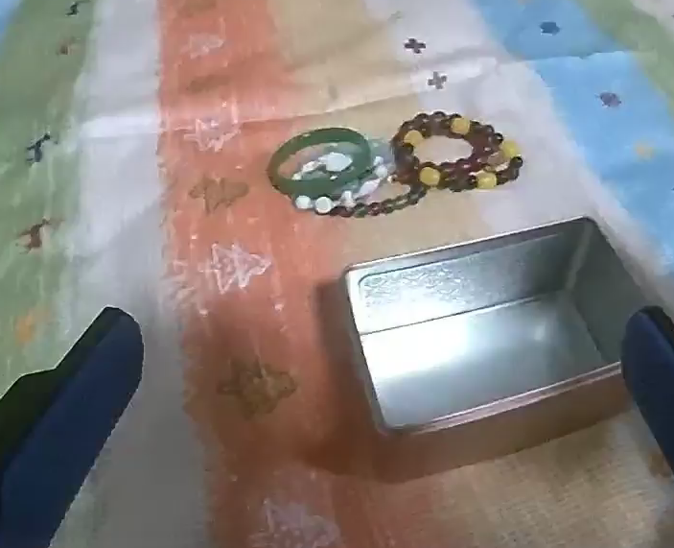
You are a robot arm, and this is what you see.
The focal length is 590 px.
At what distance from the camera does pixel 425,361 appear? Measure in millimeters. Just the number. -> 321
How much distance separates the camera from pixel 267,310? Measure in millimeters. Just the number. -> 339
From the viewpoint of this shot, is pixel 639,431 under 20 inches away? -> Yes
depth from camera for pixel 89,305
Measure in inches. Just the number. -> 13.4
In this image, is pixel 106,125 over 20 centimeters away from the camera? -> Yes
